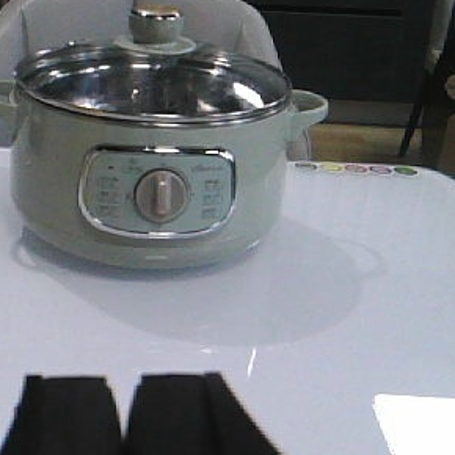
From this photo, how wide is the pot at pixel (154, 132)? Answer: 25 centimeters
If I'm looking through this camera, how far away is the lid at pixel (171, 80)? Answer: 65 centimeters
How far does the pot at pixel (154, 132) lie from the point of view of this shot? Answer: 56 centimeters
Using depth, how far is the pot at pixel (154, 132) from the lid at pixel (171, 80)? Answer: 10 centimeters
